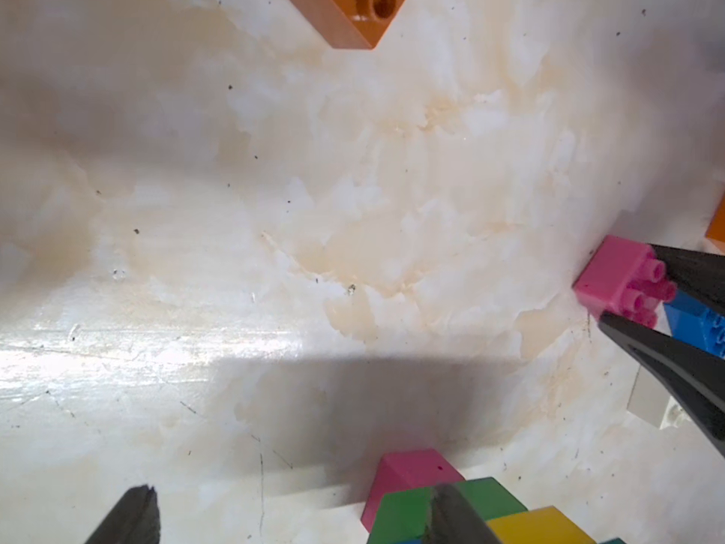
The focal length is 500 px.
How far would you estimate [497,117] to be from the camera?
0.626 ft

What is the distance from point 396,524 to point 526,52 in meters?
0.164

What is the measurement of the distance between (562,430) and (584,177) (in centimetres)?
13.6

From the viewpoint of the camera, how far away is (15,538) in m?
0.132

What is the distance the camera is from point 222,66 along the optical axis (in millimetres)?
123

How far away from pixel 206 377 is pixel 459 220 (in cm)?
10.7

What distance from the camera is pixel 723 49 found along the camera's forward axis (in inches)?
10.58

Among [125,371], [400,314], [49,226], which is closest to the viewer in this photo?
[49,226]

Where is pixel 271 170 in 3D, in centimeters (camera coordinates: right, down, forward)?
(-2.7, -2.8, 14.2)

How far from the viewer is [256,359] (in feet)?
0.530

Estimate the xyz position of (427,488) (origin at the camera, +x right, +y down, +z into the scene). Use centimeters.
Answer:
(2.3, 7.7, 20.6)

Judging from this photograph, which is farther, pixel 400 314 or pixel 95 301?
pixel 400 314

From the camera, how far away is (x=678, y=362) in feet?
0.776

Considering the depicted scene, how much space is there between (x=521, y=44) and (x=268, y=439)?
158mm

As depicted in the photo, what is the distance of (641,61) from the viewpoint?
0.232 m

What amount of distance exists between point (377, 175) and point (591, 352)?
18.2 centimetres

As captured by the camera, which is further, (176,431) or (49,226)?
(176,431)

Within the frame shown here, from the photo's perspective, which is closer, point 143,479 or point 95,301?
point 95,301

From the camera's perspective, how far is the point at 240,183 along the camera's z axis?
13.7 cm

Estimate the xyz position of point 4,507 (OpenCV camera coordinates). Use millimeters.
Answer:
(-97, 60, 127)

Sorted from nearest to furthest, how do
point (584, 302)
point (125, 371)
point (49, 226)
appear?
point (49, 226) < point (125, 371) < point (584, 302)

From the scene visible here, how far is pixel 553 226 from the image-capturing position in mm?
234

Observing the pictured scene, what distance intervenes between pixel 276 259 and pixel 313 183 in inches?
0.97
